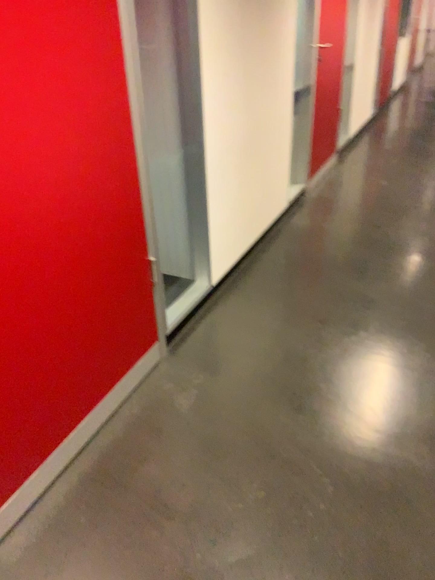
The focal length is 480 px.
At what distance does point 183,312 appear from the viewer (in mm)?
2303

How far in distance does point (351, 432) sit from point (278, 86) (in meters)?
2.04

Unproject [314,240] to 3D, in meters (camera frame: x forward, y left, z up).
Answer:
(3.15, -0.64, 0.28)

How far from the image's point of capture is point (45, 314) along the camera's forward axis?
1405 mm

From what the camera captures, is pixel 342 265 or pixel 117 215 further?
pixel 342 265

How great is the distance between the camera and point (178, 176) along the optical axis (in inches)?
92.0

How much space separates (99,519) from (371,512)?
0.82 m

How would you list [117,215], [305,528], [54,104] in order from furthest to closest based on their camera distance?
[117,215] > [305,528] > [54,104]

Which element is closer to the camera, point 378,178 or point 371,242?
point 371,242

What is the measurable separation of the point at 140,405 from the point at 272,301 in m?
0.95

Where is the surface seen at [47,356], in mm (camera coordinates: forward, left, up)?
(1444, 505, -215)

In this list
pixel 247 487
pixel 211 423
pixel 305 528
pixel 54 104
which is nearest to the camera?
pixel 54 104

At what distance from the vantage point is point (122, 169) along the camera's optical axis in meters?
1.62

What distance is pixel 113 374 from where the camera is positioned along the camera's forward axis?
1.79 metres

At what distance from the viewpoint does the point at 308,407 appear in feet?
6.01

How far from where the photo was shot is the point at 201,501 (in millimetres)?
1501

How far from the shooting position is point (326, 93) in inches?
157

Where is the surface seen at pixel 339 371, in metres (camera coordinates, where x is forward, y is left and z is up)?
(2.00, -0.51, -0.36)

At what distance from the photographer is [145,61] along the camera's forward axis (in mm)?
2129

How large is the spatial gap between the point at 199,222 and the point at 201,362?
0.70 meters

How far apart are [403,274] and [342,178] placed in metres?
1.85

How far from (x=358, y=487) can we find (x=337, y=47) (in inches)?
137

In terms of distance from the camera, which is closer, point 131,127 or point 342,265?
point 131,127
